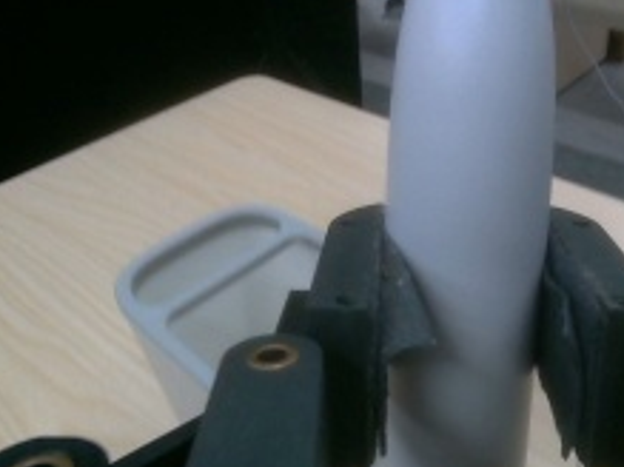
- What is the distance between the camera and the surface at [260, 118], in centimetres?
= 59.3
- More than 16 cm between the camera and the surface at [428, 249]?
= no
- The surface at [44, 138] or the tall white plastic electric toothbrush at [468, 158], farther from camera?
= surface at [44, 138]
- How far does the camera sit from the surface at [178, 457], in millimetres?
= 70
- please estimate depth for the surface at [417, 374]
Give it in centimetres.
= 9.2
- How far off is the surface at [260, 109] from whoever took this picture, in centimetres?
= 60.7
